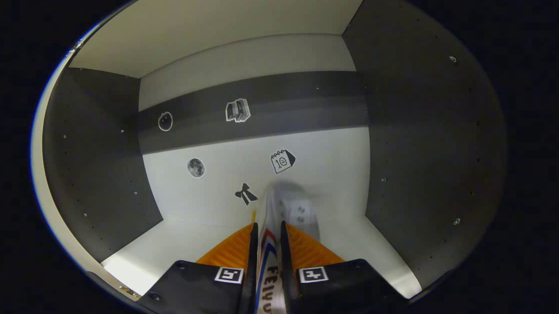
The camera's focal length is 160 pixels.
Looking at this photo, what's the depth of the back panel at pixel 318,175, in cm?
roughly 27.2 centimeters
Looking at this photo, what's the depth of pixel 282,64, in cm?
roughly 24.2 centimeters
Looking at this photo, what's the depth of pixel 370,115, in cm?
roughly 23.8 centimeters
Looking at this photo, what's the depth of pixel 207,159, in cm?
roughly 27.3 centimeters
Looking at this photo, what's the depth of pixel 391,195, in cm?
roughly 19.6 centimeters
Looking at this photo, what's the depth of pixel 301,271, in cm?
roughly 6.5 centimeters
